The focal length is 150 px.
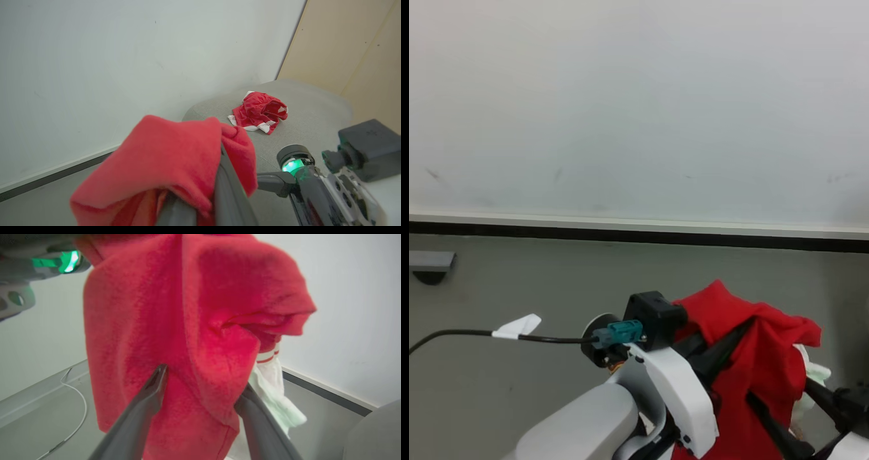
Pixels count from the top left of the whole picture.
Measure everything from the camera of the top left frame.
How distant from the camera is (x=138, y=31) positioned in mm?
547

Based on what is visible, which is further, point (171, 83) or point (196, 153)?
point (171, 83)

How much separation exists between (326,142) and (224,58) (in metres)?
0.69

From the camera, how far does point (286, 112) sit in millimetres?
474

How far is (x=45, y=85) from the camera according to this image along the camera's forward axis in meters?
0.44

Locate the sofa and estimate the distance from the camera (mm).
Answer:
[313, 104], 684 mm

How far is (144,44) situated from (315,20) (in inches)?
56.27

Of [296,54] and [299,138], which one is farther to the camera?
[296,54]

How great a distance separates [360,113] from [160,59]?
156.1cm

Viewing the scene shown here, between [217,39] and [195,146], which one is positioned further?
[217,39]

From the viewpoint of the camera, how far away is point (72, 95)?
0.50 m

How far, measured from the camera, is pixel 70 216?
0.49 m

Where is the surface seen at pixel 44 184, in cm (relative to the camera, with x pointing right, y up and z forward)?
(-60.8, -25.3, 56.1)

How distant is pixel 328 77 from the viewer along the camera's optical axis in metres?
1.26

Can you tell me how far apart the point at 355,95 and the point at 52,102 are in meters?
1.86

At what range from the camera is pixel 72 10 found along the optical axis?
0.40 m

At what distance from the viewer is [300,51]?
53.57 inches

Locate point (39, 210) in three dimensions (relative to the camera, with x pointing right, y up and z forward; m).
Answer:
(-0.556, -0.312, 0.486)
